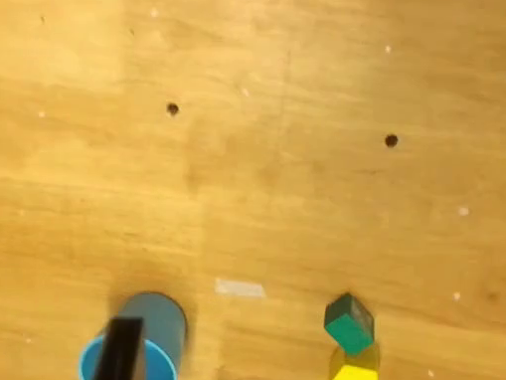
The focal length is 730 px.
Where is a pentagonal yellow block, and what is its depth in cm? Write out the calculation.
Pixel: (353, 368)
Edges: (329, 375), (378, 375)
Apparent size = 378 − 329 = 49 px
True size ≈ 3.7 cm
Distance = focal length × true size ÷ apparent size = 730 × 3.7 ÷ 49 = 55.1 cm
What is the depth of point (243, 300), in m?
0.595
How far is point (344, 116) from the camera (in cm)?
51.0
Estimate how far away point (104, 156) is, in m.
0.559
